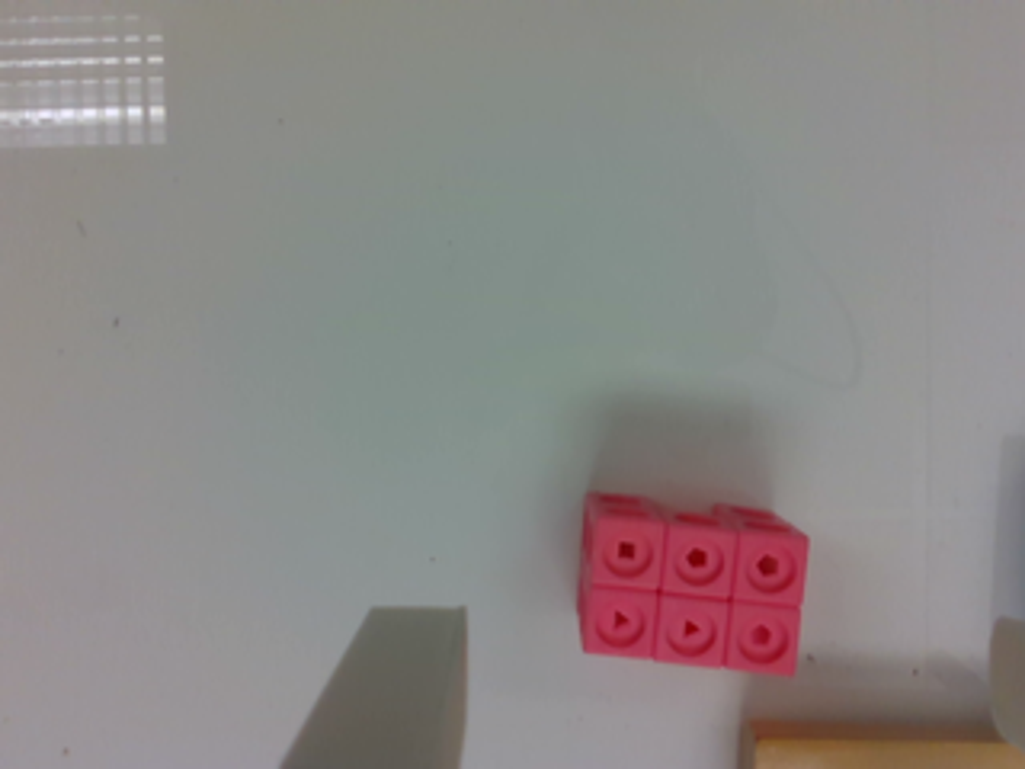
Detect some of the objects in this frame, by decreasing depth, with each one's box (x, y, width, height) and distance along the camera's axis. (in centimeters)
pink cube block: [727, 602, 74, 74]; 27.7 cm
pink cube block: [653, 596, 77, 70]; 27.5 cm
pink cube block: [580, 574, 77, 86]; 27.5 cm
pink cube block: [660, 513, 77, 86]; 27.4 cm
pink cube block: [583, 493, 83, 97]; 27.3 cm
pink cube block: [714, 506, 96, 100]; 27.3 cm

